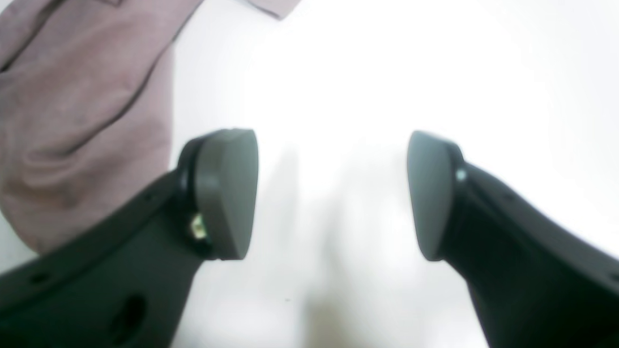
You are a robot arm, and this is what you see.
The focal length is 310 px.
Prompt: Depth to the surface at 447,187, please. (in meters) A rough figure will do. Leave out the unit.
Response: 0.08

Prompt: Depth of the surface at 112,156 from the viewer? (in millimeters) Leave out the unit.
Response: 232

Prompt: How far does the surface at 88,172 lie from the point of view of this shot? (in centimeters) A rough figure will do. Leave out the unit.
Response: 23

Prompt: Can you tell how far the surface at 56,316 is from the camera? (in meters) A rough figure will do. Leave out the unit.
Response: 0.05

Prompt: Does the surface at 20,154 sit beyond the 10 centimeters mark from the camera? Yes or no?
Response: Yes

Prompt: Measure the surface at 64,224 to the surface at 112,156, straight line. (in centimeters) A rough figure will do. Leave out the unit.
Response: 5

